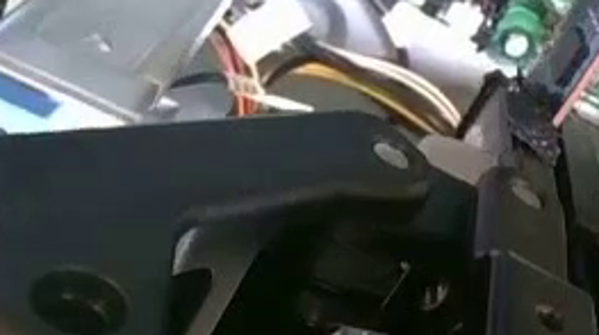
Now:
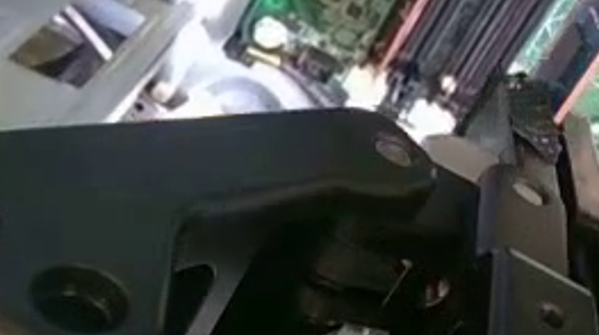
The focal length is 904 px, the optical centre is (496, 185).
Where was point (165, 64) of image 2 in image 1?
out of view
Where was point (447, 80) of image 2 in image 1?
out of view
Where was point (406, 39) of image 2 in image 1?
out of view
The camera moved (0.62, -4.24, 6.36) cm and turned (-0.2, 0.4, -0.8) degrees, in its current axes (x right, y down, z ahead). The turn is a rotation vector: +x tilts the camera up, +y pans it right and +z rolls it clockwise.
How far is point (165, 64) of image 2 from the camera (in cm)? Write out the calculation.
Same point in image 1: out of view, so can't triangulate
Estimated depth ~ 25.6 cm
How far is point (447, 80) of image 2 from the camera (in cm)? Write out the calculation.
Same point in image 1: out of view, so can't triangulate
Estimated depth ~ 24.6 cm
